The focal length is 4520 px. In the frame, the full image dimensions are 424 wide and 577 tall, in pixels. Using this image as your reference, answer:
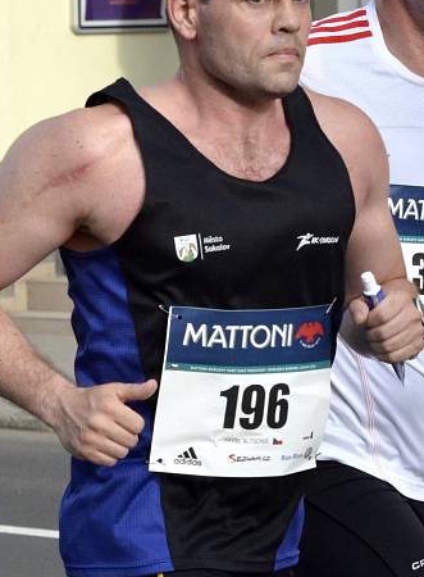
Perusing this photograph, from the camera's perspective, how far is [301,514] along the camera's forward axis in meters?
7.93

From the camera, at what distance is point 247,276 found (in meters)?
7.41

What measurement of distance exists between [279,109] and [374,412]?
145 cm

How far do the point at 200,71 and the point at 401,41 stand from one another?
71.0 inches

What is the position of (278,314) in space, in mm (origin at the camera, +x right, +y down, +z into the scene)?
(111, 44, 7542)

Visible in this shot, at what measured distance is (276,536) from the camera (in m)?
7.69

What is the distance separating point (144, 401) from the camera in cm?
750

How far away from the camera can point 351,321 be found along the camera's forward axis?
818 centimetres

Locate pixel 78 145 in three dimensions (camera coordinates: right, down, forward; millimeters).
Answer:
(-217, -232, 7369)

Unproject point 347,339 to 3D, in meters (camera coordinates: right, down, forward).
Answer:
(0.25, 0.09, 8.21)

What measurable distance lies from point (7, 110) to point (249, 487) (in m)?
23.6

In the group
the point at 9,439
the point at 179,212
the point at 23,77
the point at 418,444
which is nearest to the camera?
the point at 179,212

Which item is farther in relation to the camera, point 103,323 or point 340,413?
point 340,413

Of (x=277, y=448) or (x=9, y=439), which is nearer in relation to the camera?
(x=277, y=448)

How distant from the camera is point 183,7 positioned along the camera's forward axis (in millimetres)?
7637

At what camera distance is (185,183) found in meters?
7.38

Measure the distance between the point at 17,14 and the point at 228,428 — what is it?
78.6 ft

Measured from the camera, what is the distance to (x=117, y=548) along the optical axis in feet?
24.5

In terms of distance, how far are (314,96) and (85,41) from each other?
24449 millimetres

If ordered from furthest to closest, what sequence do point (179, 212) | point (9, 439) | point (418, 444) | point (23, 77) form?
1. point (23, 77)
2. point (9, 439)
3. point (418, 444)
4. point (179, 212)

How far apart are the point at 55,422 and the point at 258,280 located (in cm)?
48

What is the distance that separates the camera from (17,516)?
1828 cm

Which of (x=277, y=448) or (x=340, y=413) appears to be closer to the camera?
(x=277, y=448)
